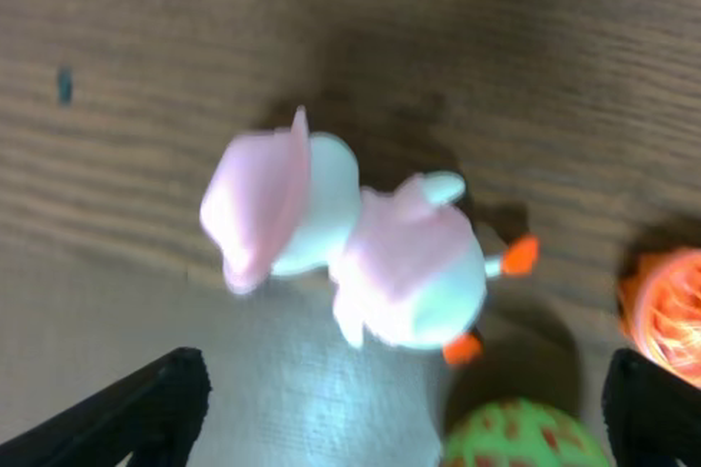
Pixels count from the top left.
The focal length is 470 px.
Does the right side of the frame lie nearer to the green ball than the left side does? -> Yes.
Going by the picture, should the green ball be shifted right or left to make it less off-centre? -> Left.
Swinging the camera to the left, is the orange toy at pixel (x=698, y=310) lost from view later or earlier than the middle of the current shot? -> Earlier.
If the photo were read like a map with north at the top, which of the orange toy or the green ball would be further north? -> The orange toy.
Moving the orange toy which way, right or left, would make it less off-centre in the picture? -> Left.
